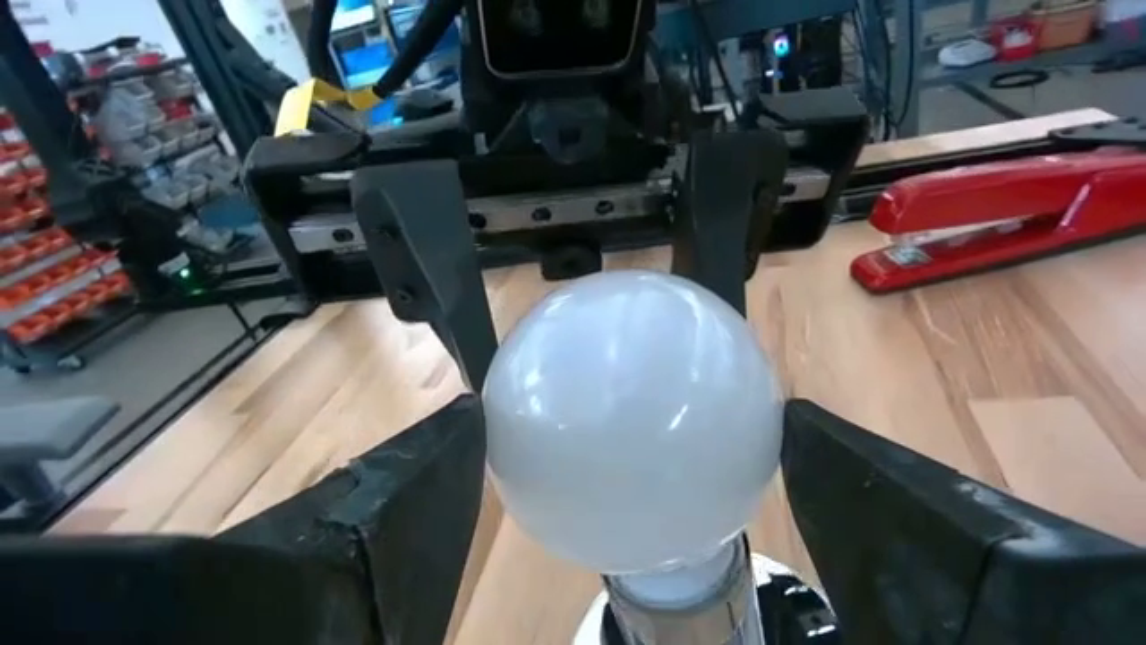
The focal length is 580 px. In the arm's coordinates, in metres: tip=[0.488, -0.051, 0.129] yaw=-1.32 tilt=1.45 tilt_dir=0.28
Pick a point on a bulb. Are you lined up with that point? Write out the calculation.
Bulb: at (631, 395)
Going straight down, the gripper lands at: (637, 422)
Error right in the image ≈ 0.000 m
Error up in the image ≈ -0.011 m (measured in the arm's xy plane; from this camera angle, the point appears above the landing spot)
Image right, in the arm's axes = (cos(yaw), sin(yaw)) = (cos(-1.32), sin(-1.32)) = (0.248, -0.969)
Image up, in the arm's axes = (-sin(yaw), cos(yaw)) = (0.969, 0.248)
Move = error right × image right + error up × image up = 0.000 × (0.248, -0.969) + (-0.011) × (0.969, 0.248) = (-0.011, -0.003) m
Goal = tip + move = (0.488, -0.051) + (-0.011, -0.003) = (0.477, -0.054) m
Length of the move = √((-0.011)² + (-0.003)²) = 0.011 m
Lined up (within 0.02 m)? 0.011 < 0.02, so yes
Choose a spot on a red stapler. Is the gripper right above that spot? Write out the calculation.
Red stapler: at (976, 217)
Going straight down, the gripper lands at: (637, 422)
Error right in the image ≈ 0.208 m
Error up in the image ≈ 0.244 m
Image right, in the arm's axes = (cos(yaw), sin(yaw)) = (cos(-1.32), sin(-1.32)) = (0.248, -0.969)
Image up, in the arm's axes = (-sin(yaw), cos(yaw)) = (0.969, 0.248)
Move = error right × image right + error up × image up = 0.208 × (0.248, -0.969) + 0.244 × (0.969, 0.248) = (0.288, -0.141) m
Goal = tip + move = (0.488, -0.051) + (0.288, -0.141) = (0.776, -0.192) m
Length of the move = √(0.288² + (-0.141)²) = 0.321 m
Lined up (within 0.02 m)? 0.321 ≥ 0.02, so no
